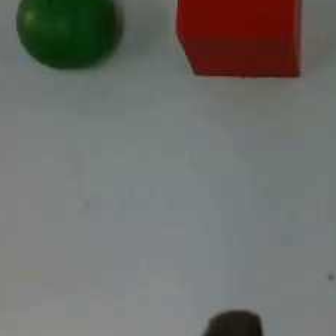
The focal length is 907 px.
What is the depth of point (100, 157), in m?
0.405
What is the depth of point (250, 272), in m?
0.384
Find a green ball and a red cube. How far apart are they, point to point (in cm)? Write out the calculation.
Green ball: pixel (67, 20), depth ≈ 38.8 cm
Red cube: pixel (241, 3), depth ≈ 36.8 cm
Offset across the image ≈ 7.5 cm
Depth offset = 38.8 - 36.8 = 2.0 cm
Total distance = √(offset across the image² + depth offset²) = √(7.5² + 2.0²) = 7.8 cm
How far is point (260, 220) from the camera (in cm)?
39.1
